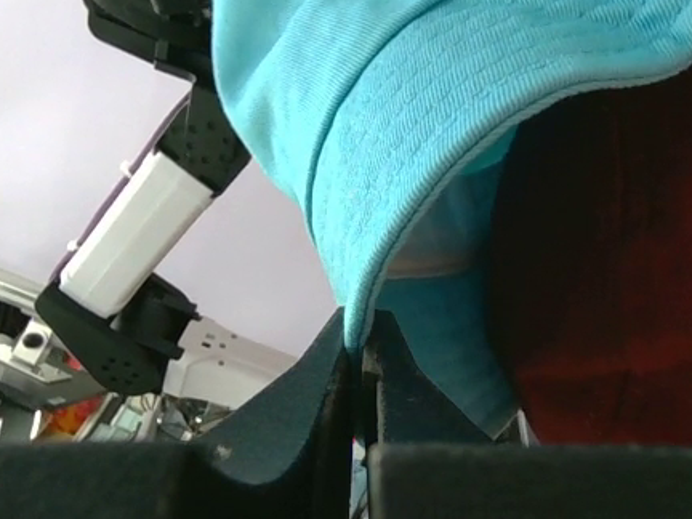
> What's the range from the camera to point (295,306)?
~986 mm
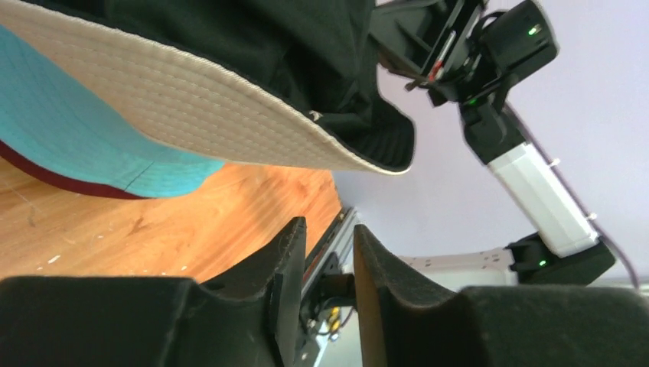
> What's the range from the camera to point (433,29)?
~303 mm
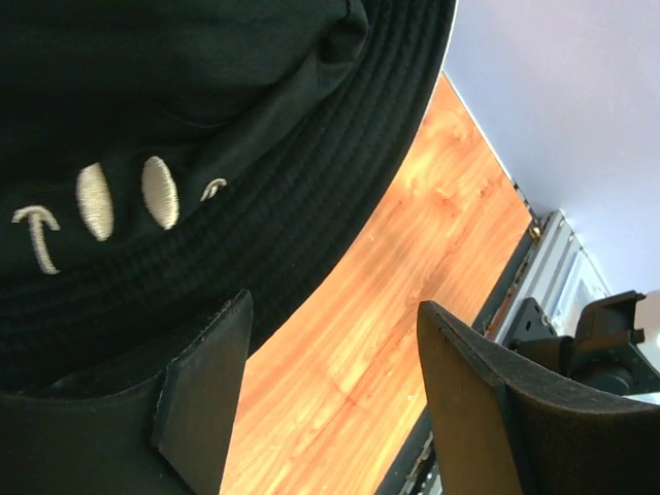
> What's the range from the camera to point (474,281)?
~500 mm
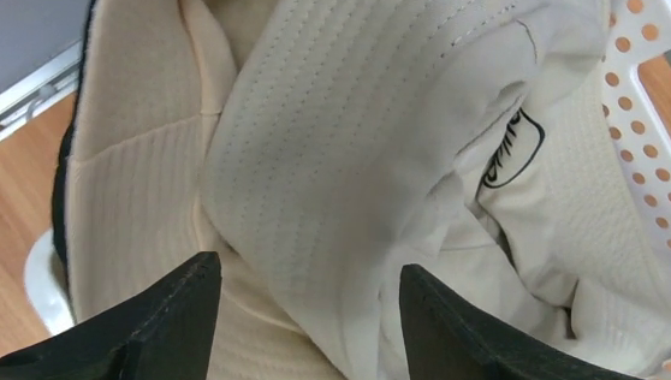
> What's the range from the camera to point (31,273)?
~171 mm
